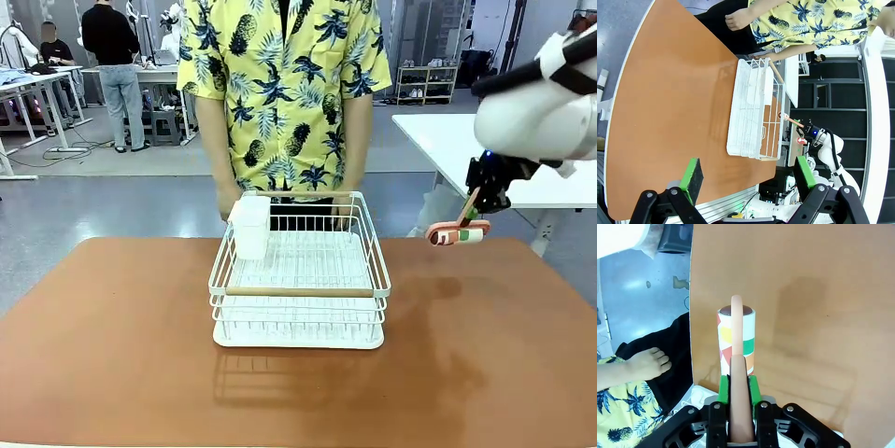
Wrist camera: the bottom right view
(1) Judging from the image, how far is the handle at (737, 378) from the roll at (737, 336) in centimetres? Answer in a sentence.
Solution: Between the handle at (737, 378) and the roll at (737, 336), the distance is 4.4 cm.
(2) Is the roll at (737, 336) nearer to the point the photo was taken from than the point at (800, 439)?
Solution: No.
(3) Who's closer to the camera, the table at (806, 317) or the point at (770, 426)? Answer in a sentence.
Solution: Depth-wise, of the table at (806, 317) and the point at (770, 426), the nearer is the point at (770, 426).
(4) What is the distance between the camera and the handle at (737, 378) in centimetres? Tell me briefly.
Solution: The handle at (737, 378) sits 13.8 cm from the camera.
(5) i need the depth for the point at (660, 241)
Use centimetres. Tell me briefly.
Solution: The camera depth at the point at (660, 241) is 75.0 cm.
